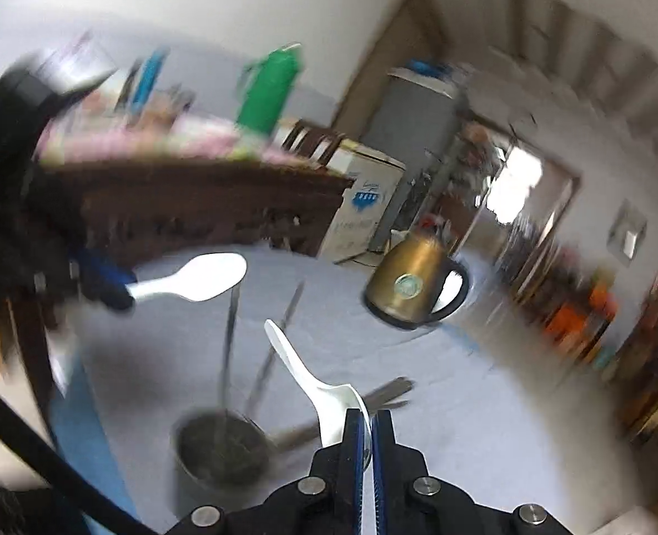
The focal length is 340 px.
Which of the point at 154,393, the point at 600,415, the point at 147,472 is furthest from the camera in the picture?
the point at 600,415

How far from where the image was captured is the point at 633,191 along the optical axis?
130.38 inches

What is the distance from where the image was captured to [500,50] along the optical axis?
3.582 m

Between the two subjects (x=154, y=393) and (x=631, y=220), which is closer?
(x=154, y=393)

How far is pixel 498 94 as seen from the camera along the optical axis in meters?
4.249

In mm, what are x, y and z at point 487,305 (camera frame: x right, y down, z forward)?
(1706, 373, 3360)

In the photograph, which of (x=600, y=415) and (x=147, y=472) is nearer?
(x=147, y=472)

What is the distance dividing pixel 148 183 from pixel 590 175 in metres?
5.272

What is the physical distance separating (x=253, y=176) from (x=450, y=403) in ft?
2.034

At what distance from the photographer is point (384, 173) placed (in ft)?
7.861

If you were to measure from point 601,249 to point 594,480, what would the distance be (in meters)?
3.622

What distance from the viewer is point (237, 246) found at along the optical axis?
2.615 feet

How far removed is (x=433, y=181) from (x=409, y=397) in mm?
3562

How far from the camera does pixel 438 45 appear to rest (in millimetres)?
3440

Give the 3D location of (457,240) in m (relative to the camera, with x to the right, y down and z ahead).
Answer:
(1.846, -0.438, 4.695)

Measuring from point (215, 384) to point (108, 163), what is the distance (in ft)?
1.210

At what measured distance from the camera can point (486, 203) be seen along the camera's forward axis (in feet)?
15.453

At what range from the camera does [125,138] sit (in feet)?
1.727

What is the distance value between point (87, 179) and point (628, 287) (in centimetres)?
549.4

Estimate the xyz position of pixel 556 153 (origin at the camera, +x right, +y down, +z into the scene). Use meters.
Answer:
(3.210, -1.834, 3.966)

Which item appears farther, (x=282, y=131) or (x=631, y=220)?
(x=631, y=220)

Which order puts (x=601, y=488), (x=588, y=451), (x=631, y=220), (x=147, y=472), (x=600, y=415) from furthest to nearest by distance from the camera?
(x=631, y=220)
(x=600, y=415)
(x=588, y=451)
(x=601, y=488)
(x=147, y=472)

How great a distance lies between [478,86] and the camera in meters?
4.364
